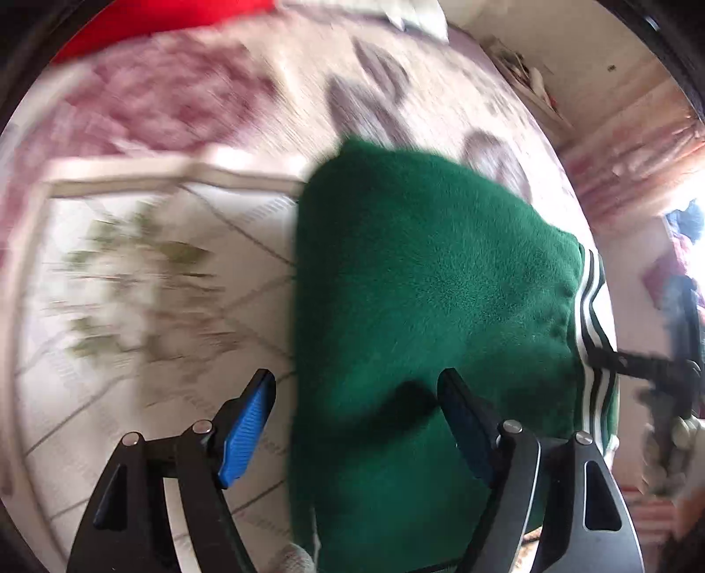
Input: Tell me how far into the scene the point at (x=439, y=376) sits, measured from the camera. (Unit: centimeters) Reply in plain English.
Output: The estimated depth of the point at (x=439, y=376) from the camera is 10.5 centimeters.
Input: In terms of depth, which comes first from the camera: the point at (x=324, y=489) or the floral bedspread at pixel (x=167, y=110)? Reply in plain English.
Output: Of the floral bedspread at pixel (x=167, y=110) and the point at (x=324, y=489), the one nearer the lens is the point at (x=324, y=489).
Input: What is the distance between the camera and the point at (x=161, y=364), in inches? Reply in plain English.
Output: The estimated depth of the point at (x=161, y=364) from the camera is 4.7 inches.
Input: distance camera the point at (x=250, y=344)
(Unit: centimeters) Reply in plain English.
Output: In this image, the depth of the point at (x=250, y=344) is roughly 13.9 centimeters.
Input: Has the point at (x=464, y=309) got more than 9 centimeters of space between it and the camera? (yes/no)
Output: Yes.
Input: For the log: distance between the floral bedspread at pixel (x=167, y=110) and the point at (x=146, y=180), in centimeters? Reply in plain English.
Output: The direct distance between the floral bedspread at pixel (x=167, y=110) and the point at (x=146, y=180) works out to 9.2 centimeters.
